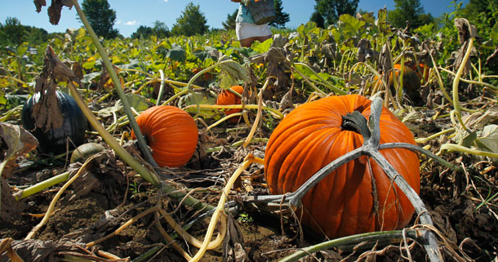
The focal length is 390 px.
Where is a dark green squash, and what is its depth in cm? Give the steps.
Position in the image: (60, 133)
Opposite edges: (20, 115), (84, 131)
Apparent size = √((84 − 20)² + (131 − 115)²) = 66 px
Actual size ≈ 24.8 cm
Distance from the camera = focal length × actual size ÷ apparent size = 390 × 24.8 ÷ 66 = 146.5 cm
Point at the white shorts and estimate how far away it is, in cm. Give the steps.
Position in the image: (251, 30)
Opposite edges: (235, 30), (271, 30)
Apparent size = 271 − 235 = 36 px
Actual size ≈ 35.2 cm
Distance from the camera = focal length × actual size ÷ apparent size = 390 × 35.2 ÷ 36 = 381.3 cm
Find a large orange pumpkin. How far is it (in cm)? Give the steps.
Position in the image: (346, 181)
Opposite edges: (277, 126), (410, 217)
Apparent size = √((410 − 277)² + (217 − 126)²) = 161 px
Actual size ≈ 38.8 cm
Distance from the camera = focal length × actual size ÷ apparent size = 390 × 38.8 ÷ 161 = 94.0 cm
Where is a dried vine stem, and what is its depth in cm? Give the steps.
Position in the image: (56, 199)
Opposite edges: (27, 239), (94, 155)
Apparent size = √((94 − 27)² + (239 − 155)²) = 107 px
Actual size ≈ 26.5 cm
Distance from the camera = focal length × actual size ÷ apparent size = 390 × 26.5 ÷ 107 = 96.6 cm
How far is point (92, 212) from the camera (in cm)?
105.4
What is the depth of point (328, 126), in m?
0.991
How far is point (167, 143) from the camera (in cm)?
132.1
